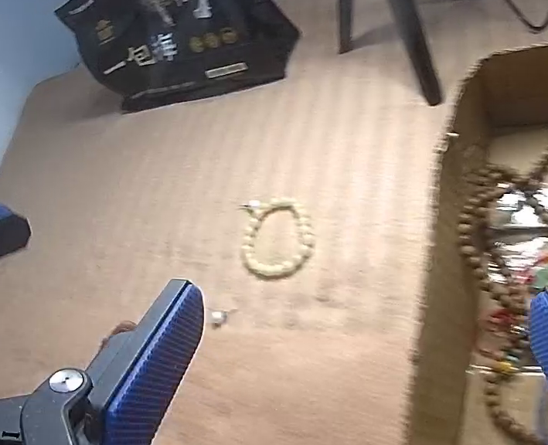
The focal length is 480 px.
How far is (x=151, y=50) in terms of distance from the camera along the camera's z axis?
47.8 cm

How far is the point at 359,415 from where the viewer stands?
248 millimetres

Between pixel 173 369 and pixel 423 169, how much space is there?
25.0 cm

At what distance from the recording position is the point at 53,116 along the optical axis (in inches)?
26.00

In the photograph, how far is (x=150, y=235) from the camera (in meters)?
0.414

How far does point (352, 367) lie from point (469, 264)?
0.090 metres

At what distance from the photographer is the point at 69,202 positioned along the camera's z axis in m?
0.511

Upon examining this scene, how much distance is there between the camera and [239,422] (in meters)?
0.281

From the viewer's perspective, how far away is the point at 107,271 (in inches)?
16.45

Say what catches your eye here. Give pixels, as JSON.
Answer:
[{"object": "long brown bead necklace", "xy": [543, 183]}]

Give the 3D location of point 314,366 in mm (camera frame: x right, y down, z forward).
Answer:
(22, 87, 277)

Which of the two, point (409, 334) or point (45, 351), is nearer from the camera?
point (409, 334)

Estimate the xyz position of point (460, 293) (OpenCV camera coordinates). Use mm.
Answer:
(91, 38, 224)

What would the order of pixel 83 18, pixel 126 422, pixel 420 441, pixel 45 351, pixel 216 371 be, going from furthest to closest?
pixel 83 18 > pixel 45 351 > pixel 216 371 > pixel 420 441 > pixel 126 422

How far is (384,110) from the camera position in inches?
14.04

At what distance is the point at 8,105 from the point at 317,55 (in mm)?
566

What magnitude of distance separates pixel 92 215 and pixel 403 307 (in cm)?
34.2

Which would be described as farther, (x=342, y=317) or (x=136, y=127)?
(x=136, y=127)
